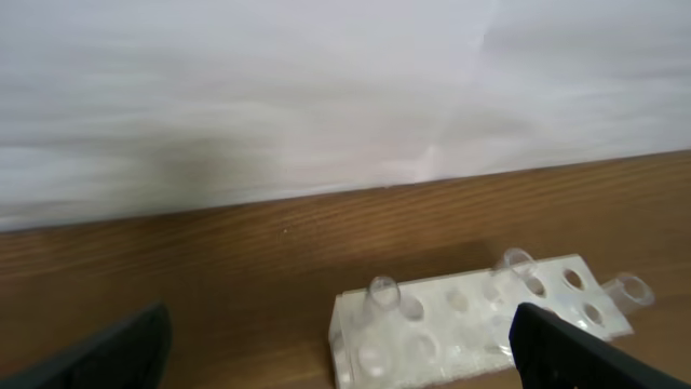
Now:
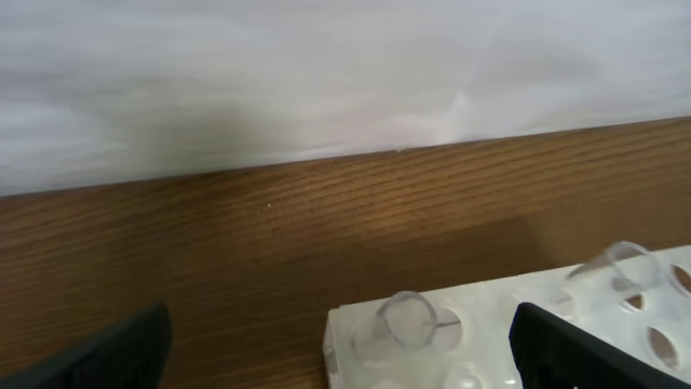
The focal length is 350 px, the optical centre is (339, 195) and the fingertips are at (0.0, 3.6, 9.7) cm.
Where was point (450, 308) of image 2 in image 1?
[415, 296]
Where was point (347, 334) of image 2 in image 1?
[347, 311]
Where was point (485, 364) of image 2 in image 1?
[439, 334]
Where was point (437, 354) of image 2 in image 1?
[406, 324]
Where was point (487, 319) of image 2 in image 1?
[440, 304]
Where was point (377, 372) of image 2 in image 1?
[366, 333]
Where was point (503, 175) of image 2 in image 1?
[469, 206]
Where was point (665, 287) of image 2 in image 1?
[559, 284]
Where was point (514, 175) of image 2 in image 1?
[477, 207]
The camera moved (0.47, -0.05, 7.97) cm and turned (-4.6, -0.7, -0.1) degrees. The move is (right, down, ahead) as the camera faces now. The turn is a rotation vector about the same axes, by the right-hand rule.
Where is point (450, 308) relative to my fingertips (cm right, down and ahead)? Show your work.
Same point in image 1: (415, 296)
Lens distortion: small
With the camera's turn undone = (415, 296) rotated by (4.6, 0.7, 0.1) degrees = (418, 267)
Shift in y = 267 − 308 = -41 px
Pixels from centre = 267 − 195 = 72 px
Depth = (focal length × move down − pixels from centre × move ahead) ÷ shift = (350 × (-0.05) − 72 × 7.97) ÷ (-41) = (-17.5 − 573.84) ÷ (-41) = -591.34 ÷ (-41) = 14.4 cm
Right of the camera = (x − centre x) × depth ÷ focal length = (450 − 339) × 14.4 ÷ 350 = 4.6 cm
Down from the camera = (y − centre y) × depth ÷ focal length = (308 − 195) × 14.4 ÷ 350 = 4.6 cm
From the fingertips = (right, down, depth) − fingertips = (4.6, 4.6, 14.4) − (0.0, 3.6, 9.7) = (4.6, 1.0, 4.7) cm
Would closing now pinch that exact spot? no
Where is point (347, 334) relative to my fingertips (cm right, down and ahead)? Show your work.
Same point in image 1: (347, 311)
Lens distortion: small
With the camera's turn undone = (347, 311) rotated by (4.6, 0.7, 0.1) degrees = (351, 281)
Shift in y = 281 − 334 = -53 px
Pixels from centre = 281 − 195 = 86 px
Depth = (focal length × move down − pixels from centre × move ahead) ÷ shift = (350 × (-0.05) − 86 × 7.97) ÷ (-53) = (-17.5 − 685.42) ÷ (-53) = -702.92 ÷ (-53) = 13.3 cm
Right of the camera = (x − centre x) × depth ÷ focal length = (347 − 339) × 13.3 ÷ 350 = 0.3 cm
Down from the camera = (y − centre y) × depth ÷ focal length = (334 − 195) × 13.3 ÷ 350 = 5.3 cm
From the fingertips = (right, down, depth) − fingertips = (0.3, 5.3, 13.3) − (0.0, 3.6, 9.7) = (0.3, 1.7, 3.6) cm
Would closing now pinch that exact spot? no
